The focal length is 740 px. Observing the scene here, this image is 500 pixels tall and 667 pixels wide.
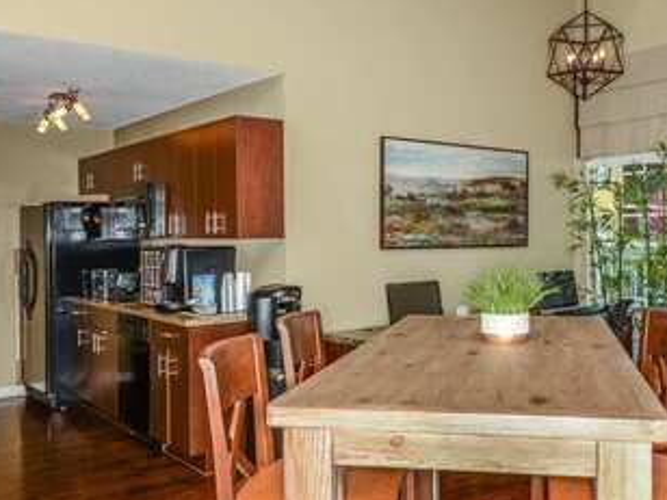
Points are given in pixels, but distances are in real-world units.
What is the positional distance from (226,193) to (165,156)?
3.18 ft

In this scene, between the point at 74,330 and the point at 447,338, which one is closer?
the point at 447,338

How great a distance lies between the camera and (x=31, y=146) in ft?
22.0

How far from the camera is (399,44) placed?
17.4 ft

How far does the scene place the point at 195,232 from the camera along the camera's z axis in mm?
4869

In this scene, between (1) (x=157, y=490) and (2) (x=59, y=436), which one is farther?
(2) (x=59, y=436)

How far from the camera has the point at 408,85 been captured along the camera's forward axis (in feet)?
17.6

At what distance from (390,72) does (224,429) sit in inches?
153

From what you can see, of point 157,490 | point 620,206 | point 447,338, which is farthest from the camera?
point 620,206

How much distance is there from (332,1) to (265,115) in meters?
0.90

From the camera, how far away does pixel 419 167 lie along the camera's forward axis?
5.38m

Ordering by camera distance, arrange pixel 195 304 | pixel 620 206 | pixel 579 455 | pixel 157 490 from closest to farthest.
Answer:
pixel 579 455 → pixel 157 490 → pixel 195 304 → pixel 620 206

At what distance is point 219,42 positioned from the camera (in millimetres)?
4453

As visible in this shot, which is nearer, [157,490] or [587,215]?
[157,490]

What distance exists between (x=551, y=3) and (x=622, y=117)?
1.18 meters

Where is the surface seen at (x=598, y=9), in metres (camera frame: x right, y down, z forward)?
(2.32, -2.09, 6.37)

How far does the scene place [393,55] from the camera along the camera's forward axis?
5.26 meters

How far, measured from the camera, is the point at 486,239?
5827 mm

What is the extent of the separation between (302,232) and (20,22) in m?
1.98

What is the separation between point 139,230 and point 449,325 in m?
3.53

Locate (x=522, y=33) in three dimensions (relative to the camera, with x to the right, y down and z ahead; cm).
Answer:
(159, -181, 613)

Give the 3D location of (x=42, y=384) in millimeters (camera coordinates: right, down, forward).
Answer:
(-2439, 1132, 6285)

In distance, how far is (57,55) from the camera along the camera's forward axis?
4197 millimetres
